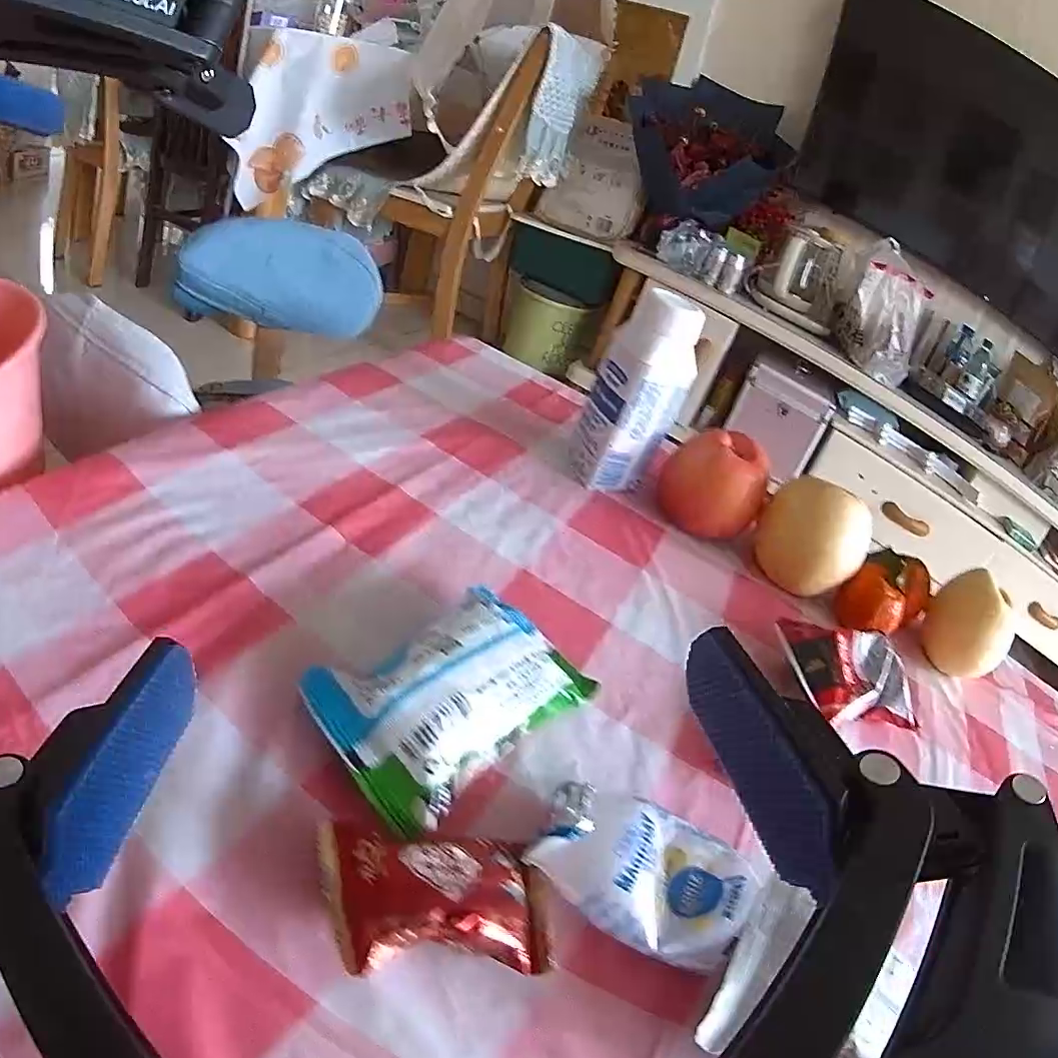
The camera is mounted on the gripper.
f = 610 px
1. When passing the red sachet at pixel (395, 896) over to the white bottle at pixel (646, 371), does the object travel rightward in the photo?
Yes.
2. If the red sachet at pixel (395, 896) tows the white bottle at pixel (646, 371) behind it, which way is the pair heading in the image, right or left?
Left.
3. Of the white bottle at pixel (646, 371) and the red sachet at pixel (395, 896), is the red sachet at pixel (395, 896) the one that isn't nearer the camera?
No.
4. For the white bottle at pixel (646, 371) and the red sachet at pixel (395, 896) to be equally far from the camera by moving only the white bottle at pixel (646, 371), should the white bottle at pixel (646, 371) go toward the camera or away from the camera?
Toward the camera.
